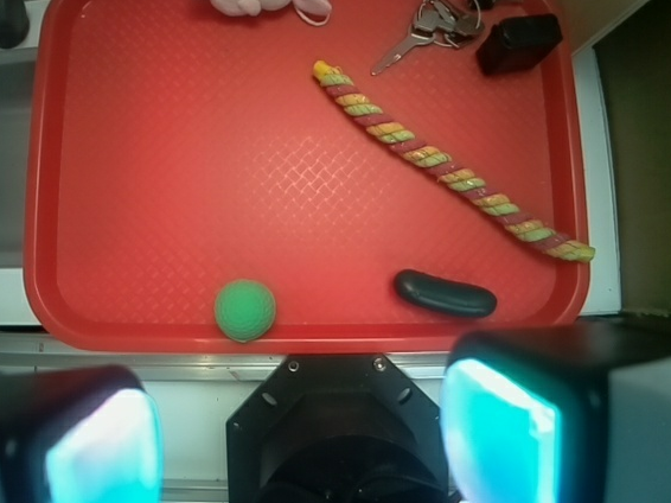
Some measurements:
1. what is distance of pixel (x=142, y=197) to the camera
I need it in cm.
27.0 cm
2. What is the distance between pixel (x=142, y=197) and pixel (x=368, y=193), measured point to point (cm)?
16.3 cm
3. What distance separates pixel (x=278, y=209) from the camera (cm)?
28.0 cm
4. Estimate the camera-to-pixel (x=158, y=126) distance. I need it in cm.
27.5 cm
